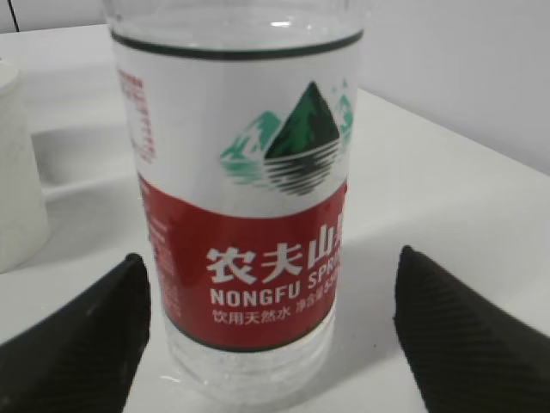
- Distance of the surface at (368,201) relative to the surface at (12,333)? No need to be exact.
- Approximately 20 cm.
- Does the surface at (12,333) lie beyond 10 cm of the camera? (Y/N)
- Y
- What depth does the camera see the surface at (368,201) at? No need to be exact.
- About 26 cm from the camera.
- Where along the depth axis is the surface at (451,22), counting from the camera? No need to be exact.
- About 35 cm from the camera.
